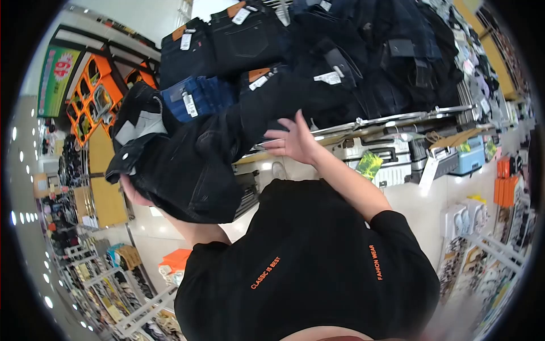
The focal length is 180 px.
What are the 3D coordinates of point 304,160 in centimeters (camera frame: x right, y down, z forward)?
(7.2, -2.6, 45.6)

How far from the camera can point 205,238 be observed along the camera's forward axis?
1.148ft

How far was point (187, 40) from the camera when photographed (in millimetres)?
528

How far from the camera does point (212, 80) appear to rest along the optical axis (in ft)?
1.91

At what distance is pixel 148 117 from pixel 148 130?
1.00 inches

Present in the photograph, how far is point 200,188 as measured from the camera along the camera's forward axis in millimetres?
254

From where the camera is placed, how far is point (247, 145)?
1.024 feet

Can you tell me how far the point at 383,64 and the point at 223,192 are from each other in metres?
0.60

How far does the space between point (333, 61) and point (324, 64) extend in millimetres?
40

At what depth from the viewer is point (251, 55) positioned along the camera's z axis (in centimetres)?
57.0

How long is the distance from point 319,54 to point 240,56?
1.001ft

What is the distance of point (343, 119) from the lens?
0.55m

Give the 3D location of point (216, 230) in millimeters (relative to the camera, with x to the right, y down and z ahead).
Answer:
(-142, 142, 380)

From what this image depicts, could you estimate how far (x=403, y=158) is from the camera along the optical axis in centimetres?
72.5

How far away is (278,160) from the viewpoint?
1.47m

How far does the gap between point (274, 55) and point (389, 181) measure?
0.78 m

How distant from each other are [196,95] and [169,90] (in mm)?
140

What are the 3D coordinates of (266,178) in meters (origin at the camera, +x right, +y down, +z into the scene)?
(-0.090, 0.072, 1.491)

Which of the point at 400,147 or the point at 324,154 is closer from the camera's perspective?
the point at 324,154
